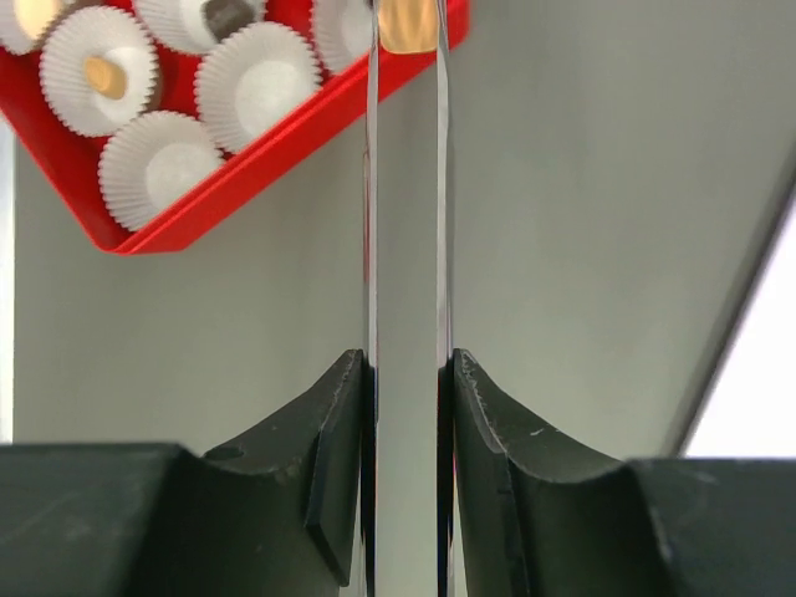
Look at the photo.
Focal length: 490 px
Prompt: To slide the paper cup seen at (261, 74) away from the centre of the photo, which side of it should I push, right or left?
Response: Right

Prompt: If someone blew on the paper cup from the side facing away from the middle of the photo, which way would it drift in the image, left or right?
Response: Right

